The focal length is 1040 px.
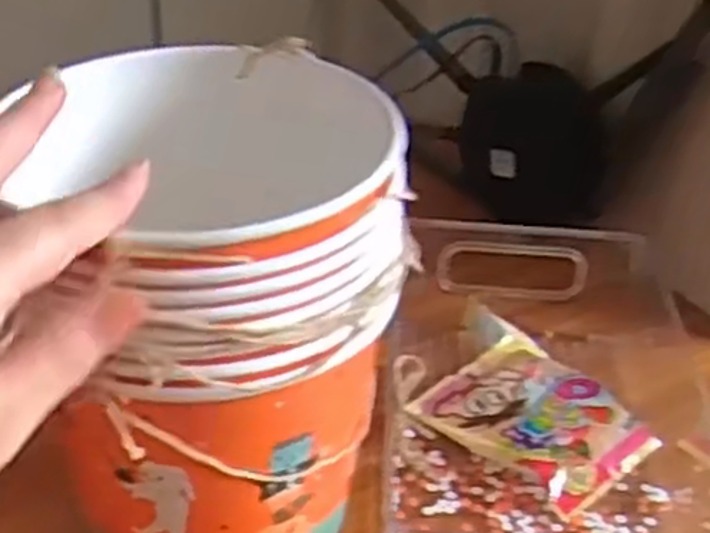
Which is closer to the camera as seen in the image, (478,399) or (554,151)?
(478,399)

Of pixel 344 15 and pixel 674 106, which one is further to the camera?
pixel 344 15

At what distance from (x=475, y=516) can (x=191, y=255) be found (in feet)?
0.759

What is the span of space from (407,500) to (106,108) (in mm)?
237

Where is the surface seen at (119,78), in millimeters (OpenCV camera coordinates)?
(-105, -84, 462)

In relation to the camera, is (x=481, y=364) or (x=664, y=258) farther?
(x=664, y=258)

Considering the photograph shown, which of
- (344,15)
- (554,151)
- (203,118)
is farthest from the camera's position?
(344,15)

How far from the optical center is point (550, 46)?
0.733m

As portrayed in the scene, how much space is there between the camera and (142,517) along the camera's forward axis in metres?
0.425

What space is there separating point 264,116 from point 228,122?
0.017 metres

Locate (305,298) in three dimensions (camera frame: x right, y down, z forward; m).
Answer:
(-0.018, 0.012, 0.375)

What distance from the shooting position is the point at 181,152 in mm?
489

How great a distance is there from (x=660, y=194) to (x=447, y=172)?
0.181 m

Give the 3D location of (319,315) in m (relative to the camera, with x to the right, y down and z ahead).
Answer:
(-0.013, 0.018, 0.379)

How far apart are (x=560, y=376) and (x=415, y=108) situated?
1.330ft

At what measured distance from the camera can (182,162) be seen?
49.1 centimetres

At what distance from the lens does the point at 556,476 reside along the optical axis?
51.3 centimetres

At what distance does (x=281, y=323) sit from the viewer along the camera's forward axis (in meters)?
0.372

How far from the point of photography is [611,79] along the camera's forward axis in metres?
0.680

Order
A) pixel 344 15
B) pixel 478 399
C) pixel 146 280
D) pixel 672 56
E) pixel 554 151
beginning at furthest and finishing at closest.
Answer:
pixel 344 15
pixel 554 151
pixel 672 56
pixel 478 399
pixel 146 280

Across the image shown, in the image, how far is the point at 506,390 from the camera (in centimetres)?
56.3

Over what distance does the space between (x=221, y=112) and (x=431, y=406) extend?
0.198m

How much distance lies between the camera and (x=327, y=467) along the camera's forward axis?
438 millimetres
